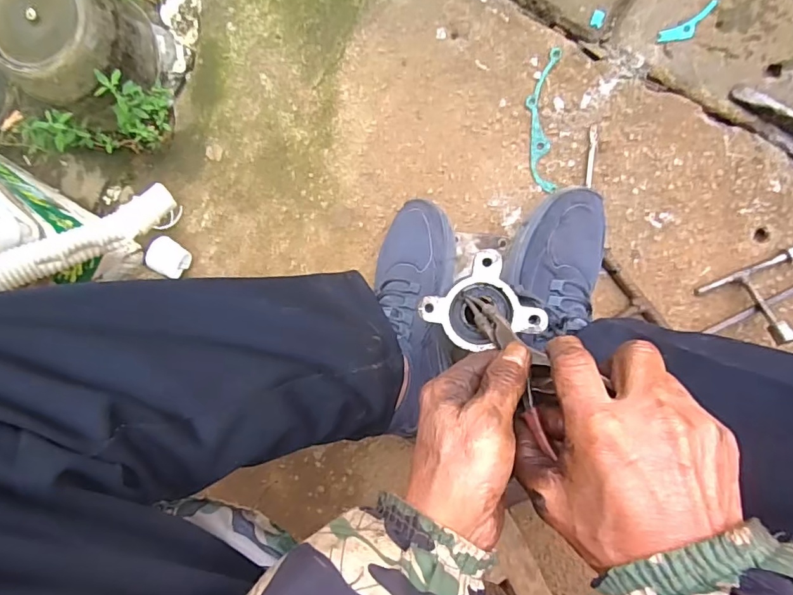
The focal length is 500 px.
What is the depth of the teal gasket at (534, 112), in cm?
54.8
